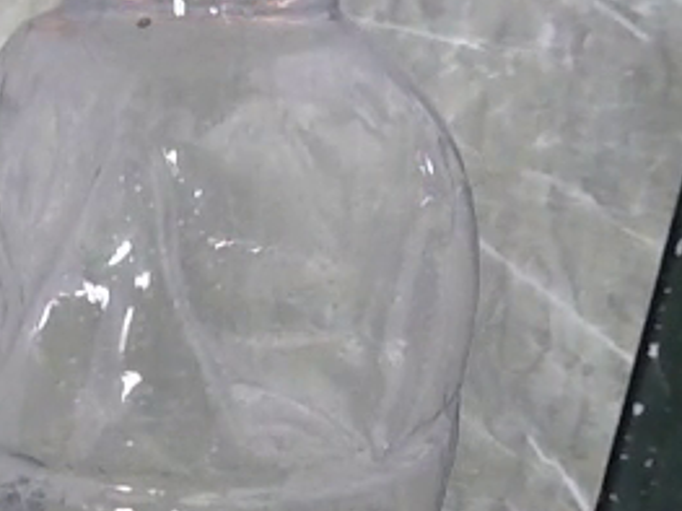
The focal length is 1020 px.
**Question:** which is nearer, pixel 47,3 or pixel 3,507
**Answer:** Pixel 3,507.

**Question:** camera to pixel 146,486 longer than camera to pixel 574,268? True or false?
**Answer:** False.

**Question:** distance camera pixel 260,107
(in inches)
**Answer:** ~3.3 in.

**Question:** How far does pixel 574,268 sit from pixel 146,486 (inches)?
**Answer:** ~11.5 in.

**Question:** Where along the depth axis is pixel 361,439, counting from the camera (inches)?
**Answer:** ~3.3 in.

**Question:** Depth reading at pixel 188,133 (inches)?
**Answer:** ~3.3 in.

